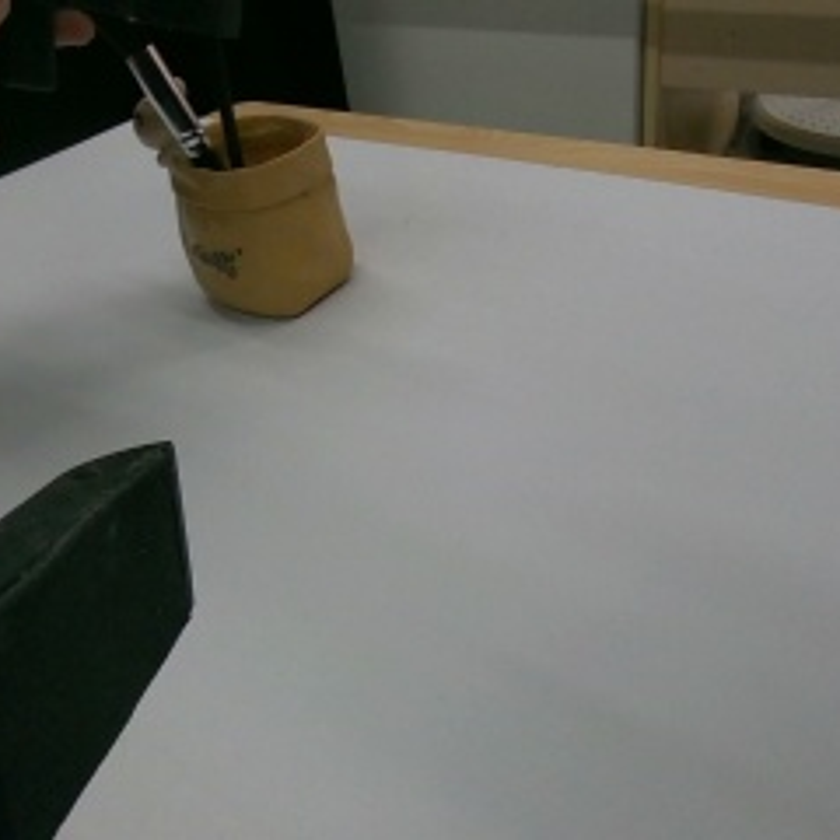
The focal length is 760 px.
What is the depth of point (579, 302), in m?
0.358
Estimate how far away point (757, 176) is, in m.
0.486
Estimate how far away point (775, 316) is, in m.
0.333
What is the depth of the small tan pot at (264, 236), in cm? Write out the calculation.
Physical size ≈ 9.8 cm
Edge pixels: (238, 126), (285, 316)
Apparent size = √((285 - 238)² + (316 - 126)²) = 196 px
Distance from the camera = focal length × physical size / apparent size = 760 × 9.8 / 196 = 38.0 cm
